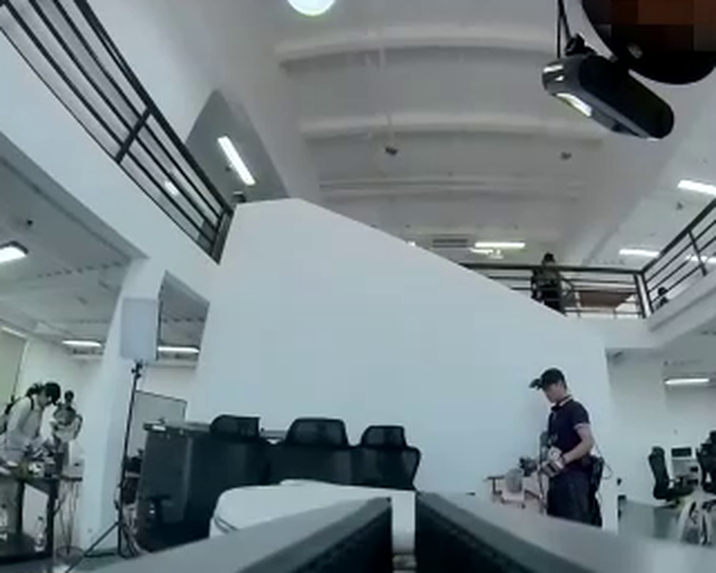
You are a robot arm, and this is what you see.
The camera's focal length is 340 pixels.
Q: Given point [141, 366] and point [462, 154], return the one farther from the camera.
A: point [462, 154]
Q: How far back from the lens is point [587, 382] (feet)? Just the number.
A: 8.9
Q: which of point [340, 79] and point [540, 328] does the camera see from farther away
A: point [340, 79]
